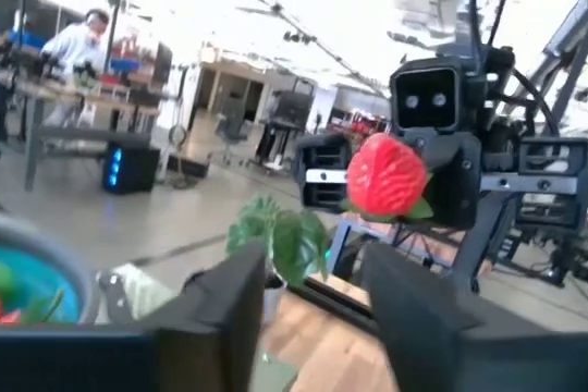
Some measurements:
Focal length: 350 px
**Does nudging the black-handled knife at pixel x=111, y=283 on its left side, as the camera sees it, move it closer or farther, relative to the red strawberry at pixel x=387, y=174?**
closer

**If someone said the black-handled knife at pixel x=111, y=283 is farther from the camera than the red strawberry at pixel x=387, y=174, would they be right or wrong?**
right

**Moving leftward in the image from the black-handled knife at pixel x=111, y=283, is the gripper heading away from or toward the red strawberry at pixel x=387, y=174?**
away from

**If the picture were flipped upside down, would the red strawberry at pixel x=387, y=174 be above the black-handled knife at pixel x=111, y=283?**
no

